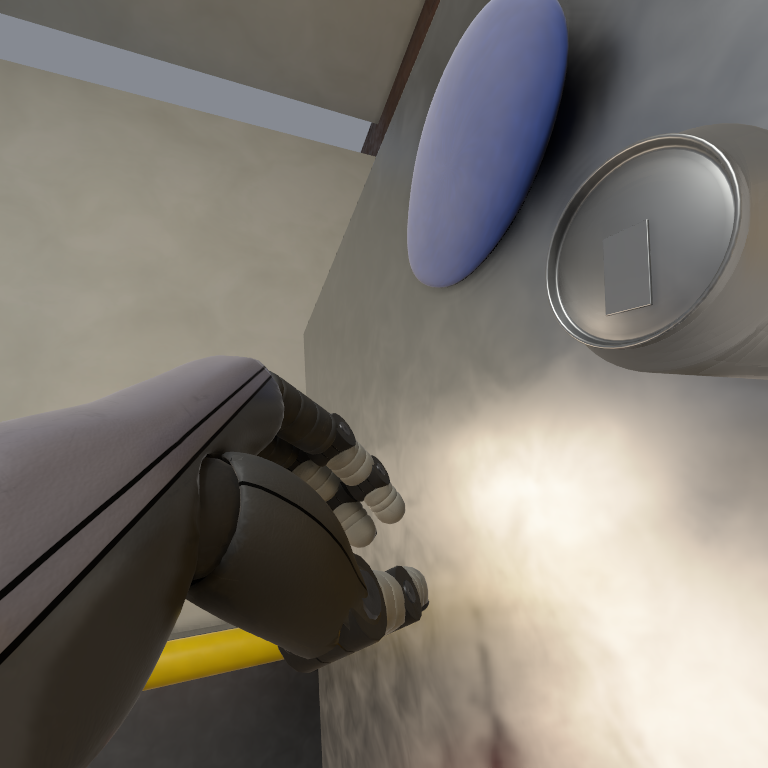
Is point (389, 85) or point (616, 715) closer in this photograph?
point (616, 715)

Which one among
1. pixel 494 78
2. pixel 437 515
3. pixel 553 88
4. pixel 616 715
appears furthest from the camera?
pixel 437 515

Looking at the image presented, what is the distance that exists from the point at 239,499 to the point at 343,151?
3.008 m

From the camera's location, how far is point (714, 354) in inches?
4.16

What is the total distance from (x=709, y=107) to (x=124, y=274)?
2154 millimetres

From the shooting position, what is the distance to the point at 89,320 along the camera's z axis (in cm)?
171.0

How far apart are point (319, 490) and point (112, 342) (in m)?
1.926

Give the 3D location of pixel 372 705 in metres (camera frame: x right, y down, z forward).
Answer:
(-0.016, 0.439, 0.547)

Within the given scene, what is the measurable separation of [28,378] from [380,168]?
1710mm

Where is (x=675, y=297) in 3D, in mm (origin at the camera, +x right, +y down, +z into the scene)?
(75, -22, 103)

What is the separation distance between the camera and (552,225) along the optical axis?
27.2cm

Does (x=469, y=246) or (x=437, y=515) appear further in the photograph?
(x=437, y=515)

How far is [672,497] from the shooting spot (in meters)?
0.195

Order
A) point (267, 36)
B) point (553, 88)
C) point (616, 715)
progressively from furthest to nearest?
point (267, 36) → point (553, 88) → point (616, 715)

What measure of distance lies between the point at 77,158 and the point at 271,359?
1358 millimetres

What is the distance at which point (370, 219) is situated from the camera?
0.614 m

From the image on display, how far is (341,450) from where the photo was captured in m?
0.156

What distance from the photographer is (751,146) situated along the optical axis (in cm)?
9.4

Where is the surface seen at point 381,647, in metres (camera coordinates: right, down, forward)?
(-0.003, 0.344, 0.524)

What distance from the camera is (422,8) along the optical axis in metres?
2.433

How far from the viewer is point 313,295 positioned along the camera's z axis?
7.094ft

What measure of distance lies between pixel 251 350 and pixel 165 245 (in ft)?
2.199

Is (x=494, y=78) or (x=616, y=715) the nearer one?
(x=616, y=715)
